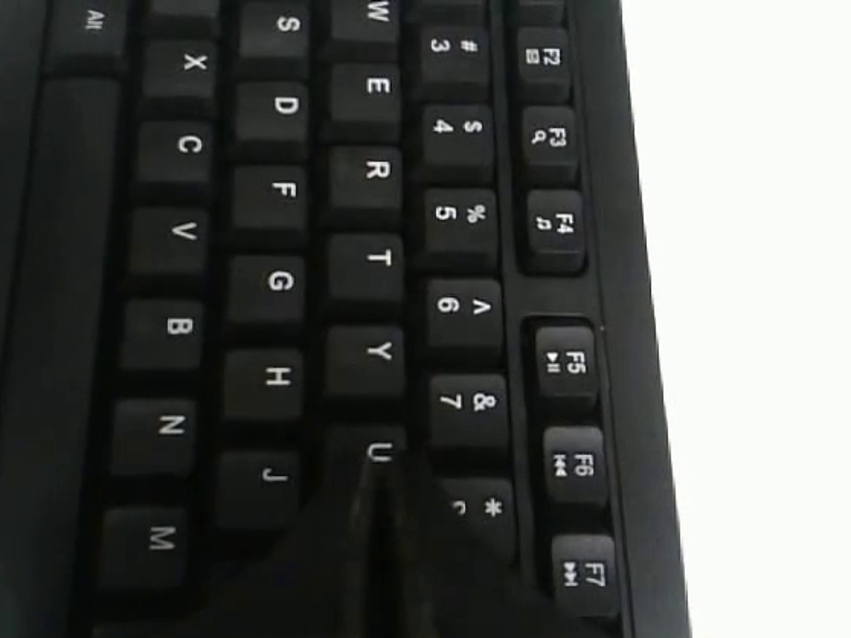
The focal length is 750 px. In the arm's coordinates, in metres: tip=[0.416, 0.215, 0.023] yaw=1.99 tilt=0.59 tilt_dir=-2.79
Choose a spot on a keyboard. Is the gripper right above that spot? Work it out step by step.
Keyboard: pixel (260, 248)
Spot straight below the gripper: (374, 543)
Error right in the image ~ -0.022 m
Error up in the image ~ 0.056 m
Image right, in the arm's axes = (cos(yaw), sin(yaw)) = (cos(1.99), sin(1.99)) = (-0.407, 0.913)
Image up, in the arm's axes = (-sin(yaw), cos(yaw)) = (-0.913, -0.407)
Move = error right * image right + error up * image up = -0.022 * (-0.407, 0.913) + 0.056 * (-0.913, -0.407) = (-0.042, -0.043) m
Goal = tip + move = (0.416, 0.215) + (-0.042, -0.043) = (0.374, 0.172) m
Length of the move = sqrt((-0.042)**2 + (-0.043)**2) = 0.060 m
Lined up (within 0.02 m)? 0.060 >= 0.02, so no
